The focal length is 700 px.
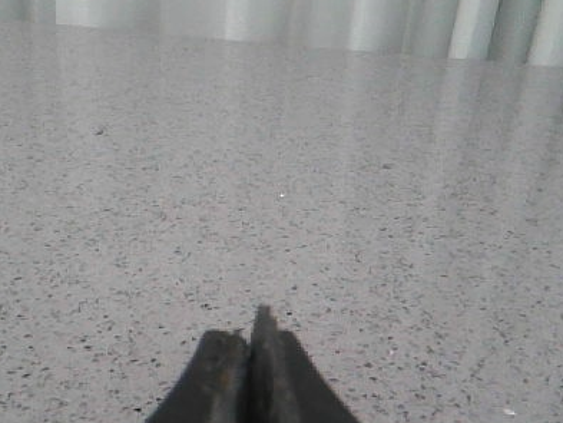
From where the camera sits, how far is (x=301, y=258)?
0.32 meters

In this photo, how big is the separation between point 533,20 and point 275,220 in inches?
20.77

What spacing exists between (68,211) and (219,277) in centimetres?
9.2

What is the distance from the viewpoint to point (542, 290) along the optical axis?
31.5cm

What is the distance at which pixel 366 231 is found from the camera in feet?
1.15

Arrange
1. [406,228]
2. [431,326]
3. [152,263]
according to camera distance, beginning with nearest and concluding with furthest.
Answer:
[431,326] → [152,263] → [406,228]

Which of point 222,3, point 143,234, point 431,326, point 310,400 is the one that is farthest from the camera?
point 222,3

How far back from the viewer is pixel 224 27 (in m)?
0.73

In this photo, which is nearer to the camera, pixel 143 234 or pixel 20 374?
pixel 20 374

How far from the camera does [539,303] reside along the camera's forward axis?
0.30 m

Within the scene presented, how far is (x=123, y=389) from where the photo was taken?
227mm

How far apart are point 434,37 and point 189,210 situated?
0.49 metres

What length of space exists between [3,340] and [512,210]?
0.27m

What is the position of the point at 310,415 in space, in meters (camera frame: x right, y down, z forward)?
(0.004, 0.026, 0.088)

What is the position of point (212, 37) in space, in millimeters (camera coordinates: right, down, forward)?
(-72, -182, 738)

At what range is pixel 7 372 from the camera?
0.23 meters

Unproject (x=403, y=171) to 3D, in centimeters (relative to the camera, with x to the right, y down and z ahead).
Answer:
(7.4, -2.4, 43.3)

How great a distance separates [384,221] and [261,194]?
0.221 ft

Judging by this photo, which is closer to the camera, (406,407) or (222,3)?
(406,407)

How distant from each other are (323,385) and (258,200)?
10.86 inches

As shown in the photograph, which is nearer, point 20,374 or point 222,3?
point 20,374

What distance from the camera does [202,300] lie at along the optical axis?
27.9 centimetres

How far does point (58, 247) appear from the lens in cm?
30.5
